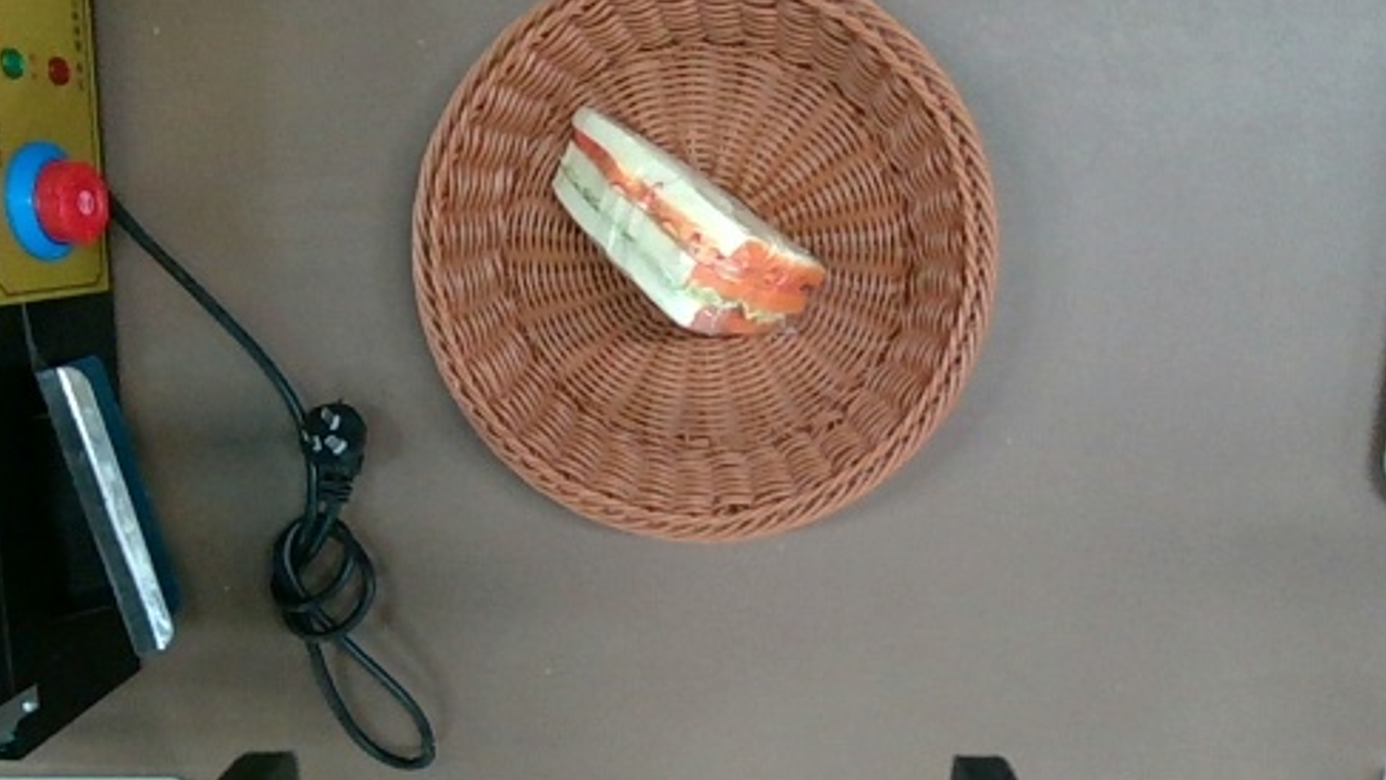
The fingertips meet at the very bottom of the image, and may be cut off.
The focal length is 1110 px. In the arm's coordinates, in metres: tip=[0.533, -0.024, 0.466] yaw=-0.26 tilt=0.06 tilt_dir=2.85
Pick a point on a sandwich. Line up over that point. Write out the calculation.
Sandwich: pixel (678, 229)
Spot straight below the gripper: (739, 379)
Offset right in the image ≈ -0.023 m
Offset up in the image ≈ 0.081 m
Image right, in the arm's axes = (cos(yaw), sin(yaw)) = (cos(-0.26), sin(-0.26)) = (0.966, -0.257)
Image up, in the arm's axes = (-sin(yaw), cos(yaw)) = (0.257, 0.966)
Move = offset right * image right + offset up * image up = -0.023 * (0.966, -0.257) + 0.081 * (0.257, 0.966) = (-0.001, 0.084) m
Target = tip + move = (0.533, -0.024) + (-0.001, 0.084) = (0.532, 0.060) m
Distance to move = sqrt((-0.001)^2 + 0.084^2) = 0.084 m
Lined up already (within 0.02 m)? 0.084 >= 0.02, so no
